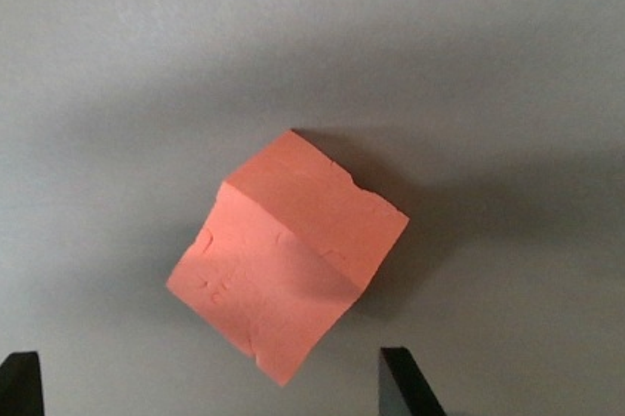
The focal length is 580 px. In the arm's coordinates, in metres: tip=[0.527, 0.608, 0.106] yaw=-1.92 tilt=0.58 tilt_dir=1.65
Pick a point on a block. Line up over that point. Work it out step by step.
Block: pixel (293, 242)
Going straight down, the gripper lands at: (271, 297)
Error right in the picture ≈ 0.008 m
Error up in the picture ≈ 0.022 m
Picture right, in the arm's axes = (cos(yaw), sin(yaw)) = (cos(-1.92), sin(-1.92)) = (-0.342, -0.940)
Picture up, in the arm's axes = (-sin(yaw), cos(yaw)) = (0.940, -0.342)
Move = error right × picture right + error up × picture up = 0.008 × (-0.342, -0.940) + 0.022 × (0.940, -0.342) = (0.018, -0.015) m
New position = tip + move = (0.527, 0.608) + (0.018, -0.015) = (0.545, 0.593) m
Distance to move = √(0.018² + (-0.015)²) = 0.023 m
Lined up already (within 0.02 m)? 0.023 ≥ 0.02, so no
